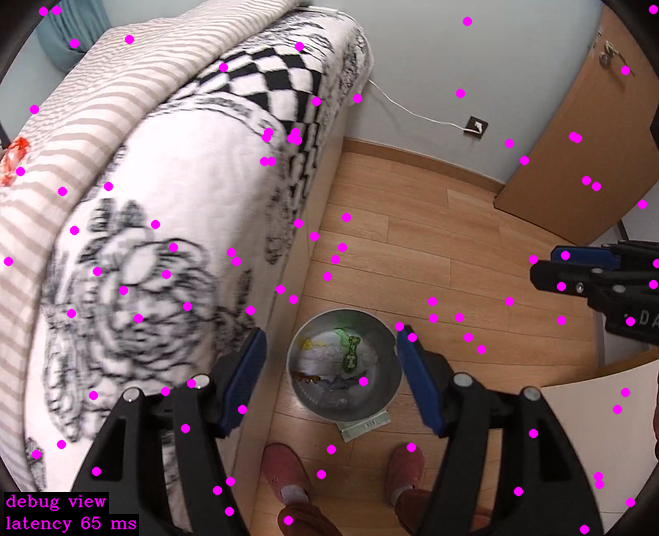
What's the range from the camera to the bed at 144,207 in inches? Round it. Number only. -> 5
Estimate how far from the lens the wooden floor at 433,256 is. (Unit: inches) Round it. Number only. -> 34
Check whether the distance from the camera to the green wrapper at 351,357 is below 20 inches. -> No.
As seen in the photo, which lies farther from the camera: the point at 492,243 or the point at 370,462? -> point at 492,243
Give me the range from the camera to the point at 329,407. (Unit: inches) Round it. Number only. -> 24
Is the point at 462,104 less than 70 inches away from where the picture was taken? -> Yes.
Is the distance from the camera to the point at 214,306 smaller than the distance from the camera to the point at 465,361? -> Yes.
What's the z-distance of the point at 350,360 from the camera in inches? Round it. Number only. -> 27
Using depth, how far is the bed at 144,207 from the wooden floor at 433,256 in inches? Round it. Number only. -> 35
